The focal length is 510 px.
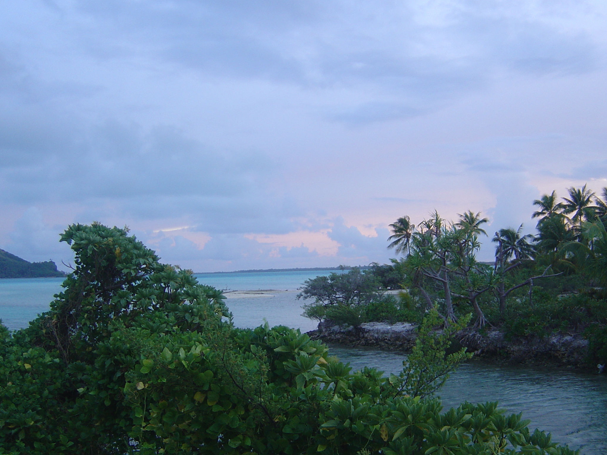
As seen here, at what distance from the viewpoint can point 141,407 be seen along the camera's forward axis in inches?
132

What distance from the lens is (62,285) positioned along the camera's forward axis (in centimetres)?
556

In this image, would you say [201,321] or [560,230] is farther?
[560,230]

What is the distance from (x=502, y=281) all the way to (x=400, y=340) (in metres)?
6.11

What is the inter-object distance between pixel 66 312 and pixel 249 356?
316cm

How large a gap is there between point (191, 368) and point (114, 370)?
183 centimetres

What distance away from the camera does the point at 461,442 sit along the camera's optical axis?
229cm

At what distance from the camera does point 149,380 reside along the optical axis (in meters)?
3.21

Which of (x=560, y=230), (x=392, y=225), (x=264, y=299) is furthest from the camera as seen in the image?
(x=264, y=299)

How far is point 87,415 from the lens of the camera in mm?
4733

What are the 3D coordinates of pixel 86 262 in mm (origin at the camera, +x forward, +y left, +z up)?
(5447, 2252, -366)

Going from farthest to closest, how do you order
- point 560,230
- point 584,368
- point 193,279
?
point 560,230 → point 584,368 → point 193,279

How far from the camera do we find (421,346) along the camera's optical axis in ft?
9.76

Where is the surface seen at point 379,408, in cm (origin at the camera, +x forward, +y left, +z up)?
(248, -38, -89)

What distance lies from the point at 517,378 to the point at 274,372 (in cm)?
1502

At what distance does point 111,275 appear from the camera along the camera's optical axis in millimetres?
5472

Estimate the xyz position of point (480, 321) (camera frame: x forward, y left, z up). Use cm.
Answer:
(1972, -701, -372)

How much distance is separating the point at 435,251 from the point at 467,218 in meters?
23.9

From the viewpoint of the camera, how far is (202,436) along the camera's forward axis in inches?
119

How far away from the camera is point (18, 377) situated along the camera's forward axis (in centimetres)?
505

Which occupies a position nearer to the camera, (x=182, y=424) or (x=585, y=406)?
(x=182, y=424)

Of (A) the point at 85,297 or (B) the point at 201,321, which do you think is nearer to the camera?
(B) the point at 201,321

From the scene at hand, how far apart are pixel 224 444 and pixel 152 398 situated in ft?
1.92
